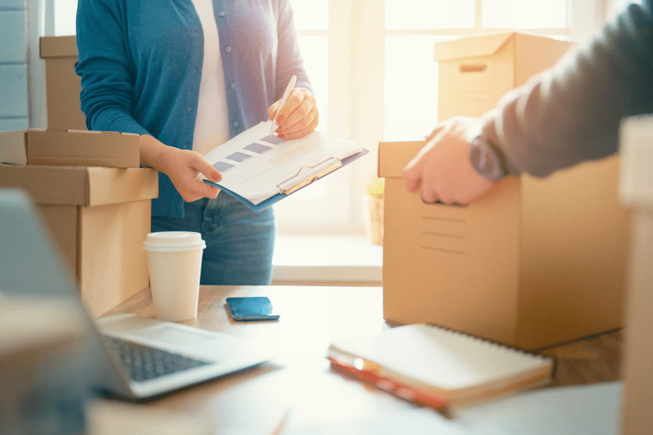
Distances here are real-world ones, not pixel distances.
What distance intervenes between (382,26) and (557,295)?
5.52ft

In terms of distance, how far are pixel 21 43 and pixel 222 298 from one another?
1602 mm

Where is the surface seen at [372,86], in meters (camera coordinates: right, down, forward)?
(0.19, -0.55, 2.09)

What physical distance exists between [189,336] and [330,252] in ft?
4.11

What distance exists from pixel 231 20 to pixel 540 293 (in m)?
0.90

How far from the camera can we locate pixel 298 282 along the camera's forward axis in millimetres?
1731

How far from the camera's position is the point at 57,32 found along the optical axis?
77.4 inches

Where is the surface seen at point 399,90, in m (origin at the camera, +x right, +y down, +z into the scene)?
(0.31, -0.54, 2.10)

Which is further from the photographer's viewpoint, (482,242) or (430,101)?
(430,101)

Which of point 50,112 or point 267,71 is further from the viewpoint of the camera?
point 50,112

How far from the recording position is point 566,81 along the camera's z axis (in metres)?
0.46

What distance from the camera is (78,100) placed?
5.36 feet

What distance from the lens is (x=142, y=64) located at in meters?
1.12

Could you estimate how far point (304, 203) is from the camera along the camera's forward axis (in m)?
2.17

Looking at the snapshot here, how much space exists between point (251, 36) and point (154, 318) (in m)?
0.72

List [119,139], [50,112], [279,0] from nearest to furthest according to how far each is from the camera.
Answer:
[119,139] < [279,0] < [50,112]

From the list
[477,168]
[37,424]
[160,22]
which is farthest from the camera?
[160,22]

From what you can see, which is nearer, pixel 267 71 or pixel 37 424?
pixel 37 424

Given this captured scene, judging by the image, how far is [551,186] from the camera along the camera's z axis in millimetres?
613

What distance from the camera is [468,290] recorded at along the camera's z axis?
654mm

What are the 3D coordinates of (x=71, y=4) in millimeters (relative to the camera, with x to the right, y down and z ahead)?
(-1028, -861, 1999)

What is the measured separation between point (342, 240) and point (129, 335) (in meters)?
1.51

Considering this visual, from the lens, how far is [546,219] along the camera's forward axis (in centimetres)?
62
